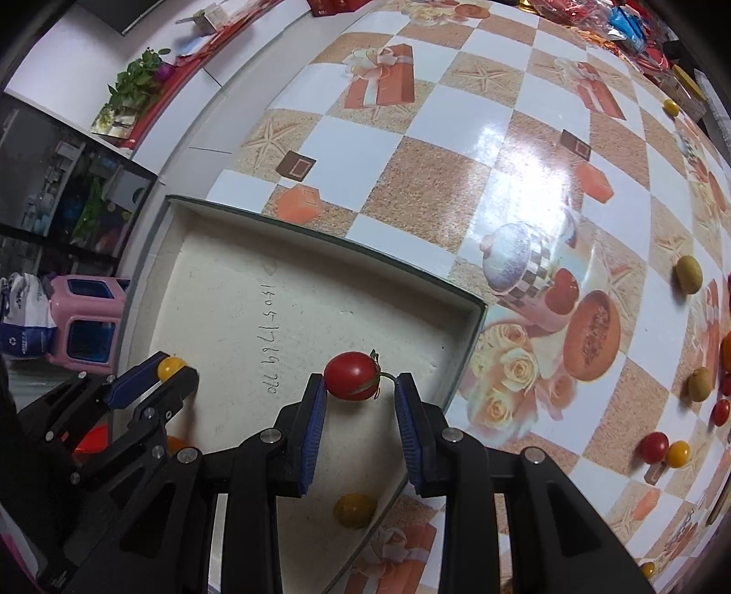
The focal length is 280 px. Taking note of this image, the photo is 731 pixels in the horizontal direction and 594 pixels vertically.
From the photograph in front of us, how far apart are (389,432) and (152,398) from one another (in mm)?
135

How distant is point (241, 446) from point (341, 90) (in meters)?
0.239

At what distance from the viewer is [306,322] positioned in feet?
0.504

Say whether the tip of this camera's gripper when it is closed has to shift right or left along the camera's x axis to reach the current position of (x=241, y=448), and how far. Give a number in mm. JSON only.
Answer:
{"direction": "left", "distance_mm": 34}

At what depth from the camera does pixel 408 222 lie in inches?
6.02

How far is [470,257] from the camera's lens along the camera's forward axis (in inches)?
5.62

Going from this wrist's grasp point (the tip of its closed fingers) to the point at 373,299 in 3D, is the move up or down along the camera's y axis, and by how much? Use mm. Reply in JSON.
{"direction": "up", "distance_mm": 43}

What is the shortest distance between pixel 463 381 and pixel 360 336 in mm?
59

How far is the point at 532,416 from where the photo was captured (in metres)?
0.124

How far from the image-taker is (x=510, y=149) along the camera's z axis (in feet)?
0.464

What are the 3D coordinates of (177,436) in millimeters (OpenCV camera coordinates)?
(-140, 96, 168)

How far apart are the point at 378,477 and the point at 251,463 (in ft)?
0.324

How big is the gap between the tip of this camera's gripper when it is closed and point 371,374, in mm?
24

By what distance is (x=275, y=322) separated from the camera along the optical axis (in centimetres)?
15.7

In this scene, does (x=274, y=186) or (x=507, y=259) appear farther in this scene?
(x=274, y=186)

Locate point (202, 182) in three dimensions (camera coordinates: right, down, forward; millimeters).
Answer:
(-655, -543, 959)

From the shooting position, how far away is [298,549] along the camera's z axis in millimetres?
142

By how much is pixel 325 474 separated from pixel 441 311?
113 mm

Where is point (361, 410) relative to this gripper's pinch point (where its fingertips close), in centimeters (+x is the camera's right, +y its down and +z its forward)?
(0.0, 1.6, 1.4)

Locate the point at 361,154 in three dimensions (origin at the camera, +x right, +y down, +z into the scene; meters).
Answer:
(0.002, -0.103, 0.164)

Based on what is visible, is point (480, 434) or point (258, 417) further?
point (258, 417)

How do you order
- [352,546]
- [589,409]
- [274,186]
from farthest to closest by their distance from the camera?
[274,186]
[352,546]
[589,409]

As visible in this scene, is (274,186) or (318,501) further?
(274,186)

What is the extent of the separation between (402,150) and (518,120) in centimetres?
9.3

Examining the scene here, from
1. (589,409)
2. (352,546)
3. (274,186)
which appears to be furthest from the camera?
(274,186)

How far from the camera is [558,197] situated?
0.131m

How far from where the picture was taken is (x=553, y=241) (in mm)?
131
